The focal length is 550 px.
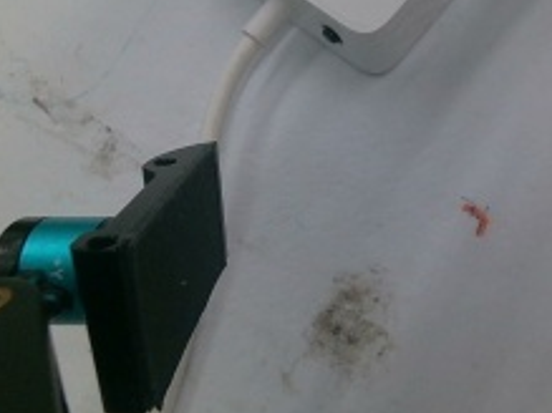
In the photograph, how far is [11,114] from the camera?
227 mm

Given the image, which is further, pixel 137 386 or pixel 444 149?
pixel 444 149

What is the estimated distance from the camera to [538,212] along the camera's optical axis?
0.16 metres

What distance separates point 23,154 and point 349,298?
0.14 m

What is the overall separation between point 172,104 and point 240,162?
37mm

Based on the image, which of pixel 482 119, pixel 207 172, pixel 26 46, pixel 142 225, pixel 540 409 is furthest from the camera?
pixel 26 46

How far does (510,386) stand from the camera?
14.9 cm

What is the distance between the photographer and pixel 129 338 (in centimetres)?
7.9

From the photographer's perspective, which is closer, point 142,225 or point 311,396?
point 142,225

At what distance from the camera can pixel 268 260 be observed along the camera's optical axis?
0.589 feet

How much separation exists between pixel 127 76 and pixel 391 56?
4.03 inches

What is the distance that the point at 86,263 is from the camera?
0.08 meters

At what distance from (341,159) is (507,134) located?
0.181ft

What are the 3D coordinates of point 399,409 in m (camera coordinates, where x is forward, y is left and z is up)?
(0.156, -0.036, -0.058)

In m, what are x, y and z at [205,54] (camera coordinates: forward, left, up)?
(0.209, 0.026, 0.058)

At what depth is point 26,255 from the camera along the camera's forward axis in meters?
0.09

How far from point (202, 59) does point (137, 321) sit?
14.8 cm

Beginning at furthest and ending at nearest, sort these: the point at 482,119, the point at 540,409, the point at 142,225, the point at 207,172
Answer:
the point at 482,119, the point at 540,409, the point at 207,172, the point at 142,225

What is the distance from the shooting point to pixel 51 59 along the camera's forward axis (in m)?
0.23

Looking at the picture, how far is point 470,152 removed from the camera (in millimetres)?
169

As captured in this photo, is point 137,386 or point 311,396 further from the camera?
point 311,396

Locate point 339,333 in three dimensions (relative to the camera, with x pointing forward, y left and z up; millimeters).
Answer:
(167, -20, -38)

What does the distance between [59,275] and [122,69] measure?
0.494ft
